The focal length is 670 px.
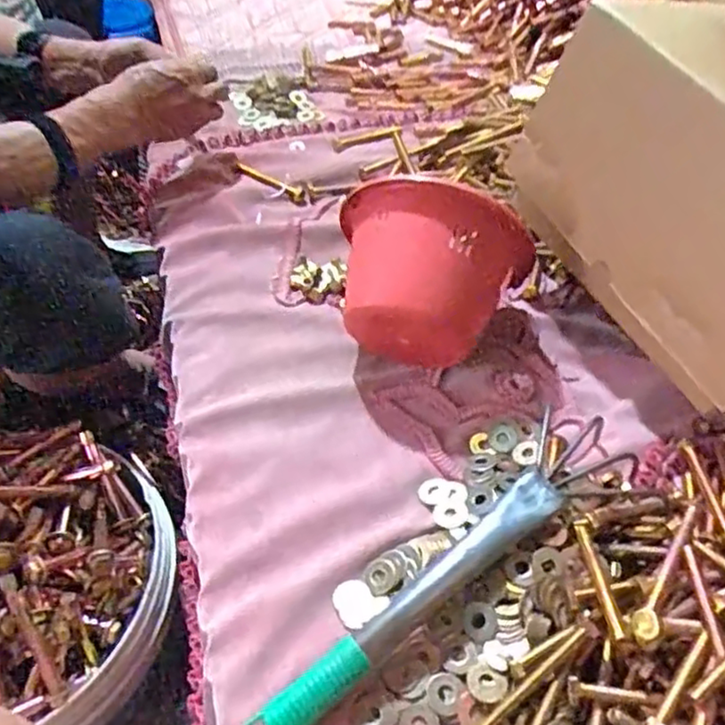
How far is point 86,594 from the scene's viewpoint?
572mm

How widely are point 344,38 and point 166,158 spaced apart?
0.536 m

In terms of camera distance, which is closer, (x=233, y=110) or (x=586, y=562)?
(x=586, y=562)

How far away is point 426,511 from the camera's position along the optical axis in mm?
526

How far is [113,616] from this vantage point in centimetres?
58.3

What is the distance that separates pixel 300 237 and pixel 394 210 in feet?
0.677

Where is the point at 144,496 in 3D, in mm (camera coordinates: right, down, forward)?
(-214, 132, 654)

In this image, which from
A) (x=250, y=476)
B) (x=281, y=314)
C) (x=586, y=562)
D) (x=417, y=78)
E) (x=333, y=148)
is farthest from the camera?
(x=417, y=78)

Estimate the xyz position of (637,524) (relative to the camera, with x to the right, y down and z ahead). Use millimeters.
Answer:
(205, 121, 496)

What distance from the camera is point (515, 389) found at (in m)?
0.605

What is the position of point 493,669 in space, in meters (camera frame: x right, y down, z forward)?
(0.086, 0.202, 0.438)

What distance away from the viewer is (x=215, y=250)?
0.737 metres

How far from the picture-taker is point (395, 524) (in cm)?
51.5

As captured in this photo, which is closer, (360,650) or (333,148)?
(360,650)

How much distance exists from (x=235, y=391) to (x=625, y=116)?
0.411 meters

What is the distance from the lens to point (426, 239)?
554 mm

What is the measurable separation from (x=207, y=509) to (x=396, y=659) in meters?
0.187

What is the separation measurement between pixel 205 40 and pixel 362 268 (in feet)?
2.496

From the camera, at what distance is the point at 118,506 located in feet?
2.059

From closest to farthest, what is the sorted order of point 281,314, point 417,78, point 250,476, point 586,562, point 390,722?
point 390,722
point 586,562
point 250,476
point 281,314
point 417,78

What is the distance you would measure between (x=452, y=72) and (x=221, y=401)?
73.5cm

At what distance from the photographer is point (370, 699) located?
1.404 ft

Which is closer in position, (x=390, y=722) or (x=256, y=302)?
(x=390, y=722)
